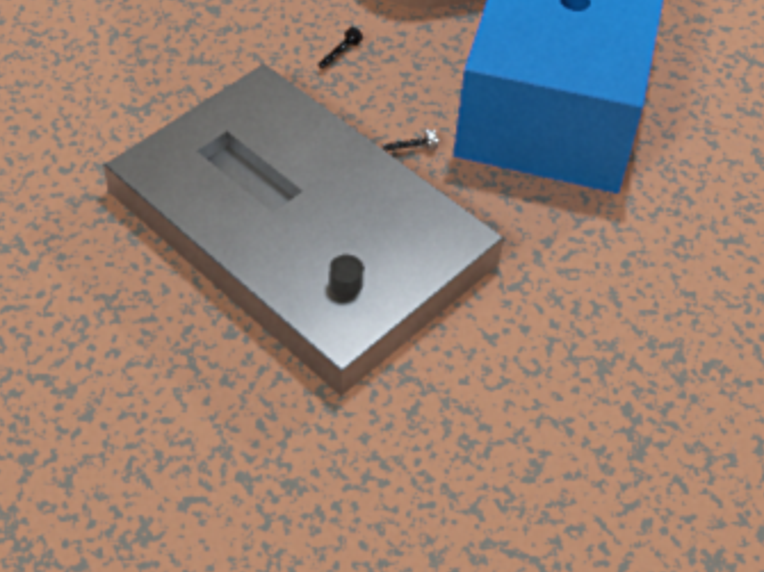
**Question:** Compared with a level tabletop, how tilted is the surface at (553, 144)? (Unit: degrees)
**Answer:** 90

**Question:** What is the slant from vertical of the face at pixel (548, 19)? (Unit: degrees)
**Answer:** 90

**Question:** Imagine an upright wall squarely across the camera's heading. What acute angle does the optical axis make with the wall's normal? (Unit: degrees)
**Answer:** 53

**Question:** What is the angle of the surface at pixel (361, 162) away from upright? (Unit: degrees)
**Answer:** 90

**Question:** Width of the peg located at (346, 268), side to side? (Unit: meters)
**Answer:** 0.011

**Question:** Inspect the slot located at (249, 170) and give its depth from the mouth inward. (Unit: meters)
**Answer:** 0.007

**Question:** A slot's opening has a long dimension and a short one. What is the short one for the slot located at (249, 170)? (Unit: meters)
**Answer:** 0.014

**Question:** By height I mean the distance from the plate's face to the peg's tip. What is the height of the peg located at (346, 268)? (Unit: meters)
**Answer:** 0.008

